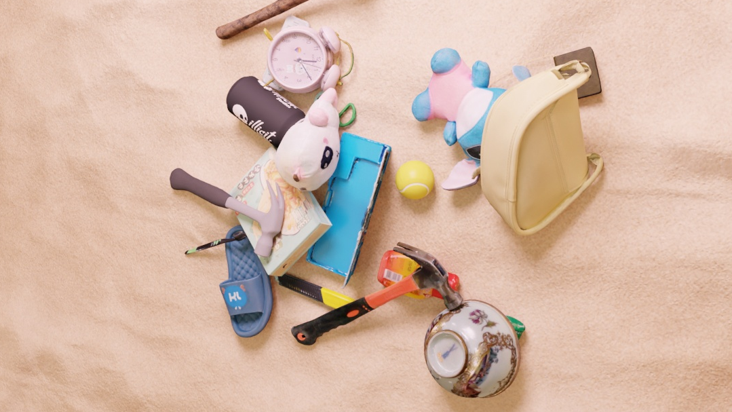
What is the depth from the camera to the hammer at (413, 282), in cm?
107.3
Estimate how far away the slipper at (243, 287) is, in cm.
117.0
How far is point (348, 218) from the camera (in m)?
1.006
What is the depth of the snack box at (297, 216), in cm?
111.9
